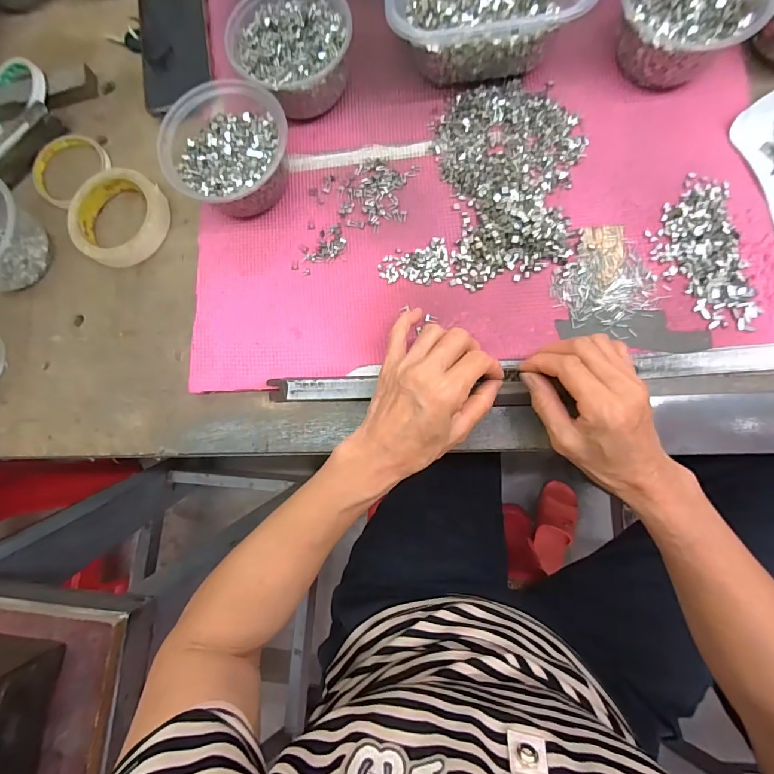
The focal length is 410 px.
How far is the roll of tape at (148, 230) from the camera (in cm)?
42.2
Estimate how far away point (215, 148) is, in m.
0.354
